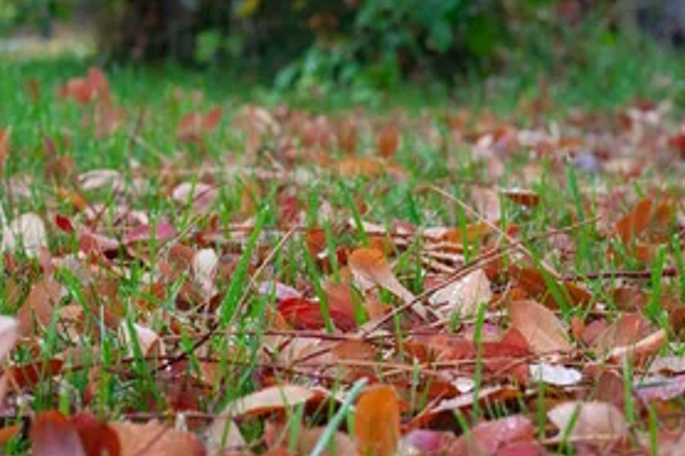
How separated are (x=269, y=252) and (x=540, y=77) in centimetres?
337

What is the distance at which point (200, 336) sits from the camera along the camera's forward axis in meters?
1.55

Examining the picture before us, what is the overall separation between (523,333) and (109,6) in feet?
17.9

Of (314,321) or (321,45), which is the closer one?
(314,321)

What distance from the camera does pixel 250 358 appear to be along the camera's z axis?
4.94 ft

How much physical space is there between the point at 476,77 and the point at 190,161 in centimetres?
243

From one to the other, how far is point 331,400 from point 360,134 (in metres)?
2.28

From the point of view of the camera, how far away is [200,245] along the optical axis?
2117mm

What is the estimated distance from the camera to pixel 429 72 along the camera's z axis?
526 cm

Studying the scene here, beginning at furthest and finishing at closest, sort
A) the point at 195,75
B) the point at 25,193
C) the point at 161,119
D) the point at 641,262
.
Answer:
1. the point at 195,75
2. the point at 161,119
3. the point at 25,193
4. the point at 641,262

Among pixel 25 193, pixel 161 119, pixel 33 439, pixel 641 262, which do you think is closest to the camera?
pixel 33 439

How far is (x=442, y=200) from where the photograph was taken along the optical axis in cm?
249

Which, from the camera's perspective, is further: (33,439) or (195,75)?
(195,75)

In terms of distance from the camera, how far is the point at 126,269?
77.0 inches

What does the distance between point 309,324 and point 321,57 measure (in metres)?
3.43

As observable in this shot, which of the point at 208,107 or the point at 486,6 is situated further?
the point at 486,6

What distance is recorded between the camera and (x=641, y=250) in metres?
2.07

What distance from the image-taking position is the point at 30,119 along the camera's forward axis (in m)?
3.58

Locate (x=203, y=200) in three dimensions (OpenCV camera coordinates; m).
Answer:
(-0.22, -0.04, 2.48)

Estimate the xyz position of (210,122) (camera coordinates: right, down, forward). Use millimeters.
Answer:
(-304, -244, 3548)

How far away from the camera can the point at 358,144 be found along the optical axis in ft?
11.1

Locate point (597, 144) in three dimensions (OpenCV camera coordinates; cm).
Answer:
(60, -20, 364)

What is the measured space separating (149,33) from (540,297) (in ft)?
16.2
